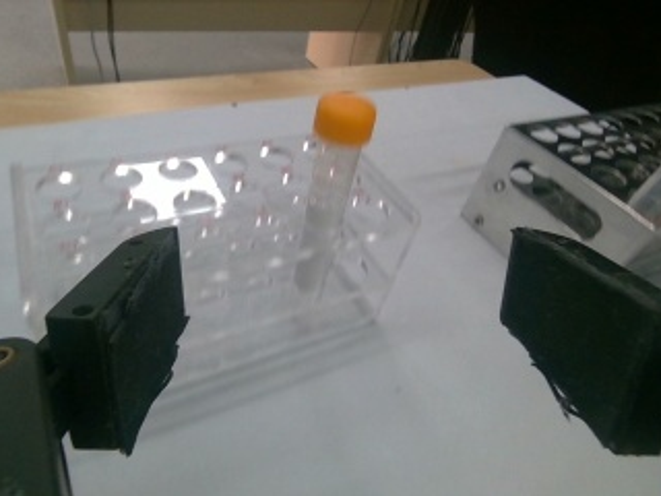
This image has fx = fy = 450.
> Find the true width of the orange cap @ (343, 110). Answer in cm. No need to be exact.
~2 cm
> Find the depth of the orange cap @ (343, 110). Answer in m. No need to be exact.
~0.15 m
